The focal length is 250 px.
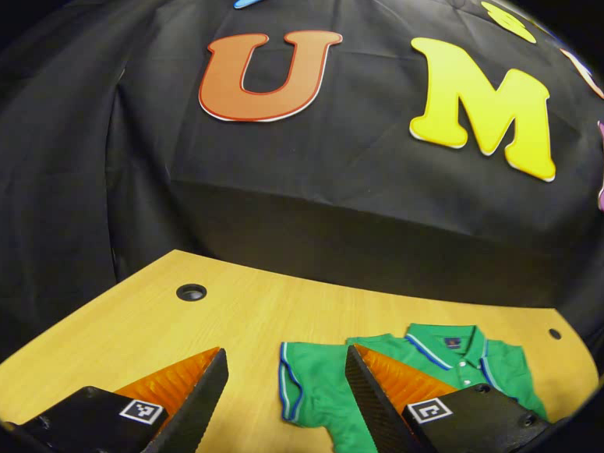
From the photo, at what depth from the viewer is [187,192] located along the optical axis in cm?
46.7

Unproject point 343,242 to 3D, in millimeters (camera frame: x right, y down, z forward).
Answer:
(76, 32, 452)

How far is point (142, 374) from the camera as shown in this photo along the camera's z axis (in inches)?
7.26

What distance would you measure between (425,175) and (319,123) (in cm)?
21.4

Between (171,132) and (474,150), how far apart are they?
0.595 metres

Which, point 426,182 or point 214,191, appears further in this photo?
point 214,191

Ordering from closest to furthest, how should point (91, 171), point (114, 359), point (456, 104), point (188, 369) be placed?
point (188, 369)
point (114, 359)
point (456, 104)
point (91, 171)

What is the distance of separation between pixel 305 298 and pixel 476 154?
437 millimetres

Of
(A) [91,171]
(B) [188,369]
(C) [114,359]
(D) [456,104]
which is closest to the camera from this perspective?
(B) [188,369]

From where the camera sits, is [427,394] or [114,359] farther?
[114,359]

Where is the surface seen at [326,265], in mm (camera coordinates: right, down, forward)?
(48, 85, 472)

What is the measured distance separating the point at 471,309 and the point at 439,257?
0.505 ft

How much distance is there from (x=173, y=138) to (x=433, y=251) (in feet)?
1.883

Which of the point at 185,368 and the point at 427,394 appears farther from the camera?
the point at 185,368

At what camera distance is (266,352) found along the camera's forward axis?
26.4cm

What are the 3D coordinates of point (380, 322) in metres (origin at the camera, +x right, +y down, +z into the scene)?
(0.128, 0.171, 0.357)

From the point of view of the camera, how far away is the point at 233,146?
0.437 m

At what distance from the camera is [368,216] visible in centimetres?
42.6

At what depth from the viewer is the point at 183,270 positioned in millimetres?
434

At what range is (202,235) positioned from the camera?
49.9 cm

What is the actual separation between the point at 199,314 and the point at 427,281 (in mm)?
419

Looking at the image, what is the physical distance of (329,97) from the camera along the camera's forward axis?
1.322 feet

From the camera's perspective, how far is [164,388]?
7.5 centimetres
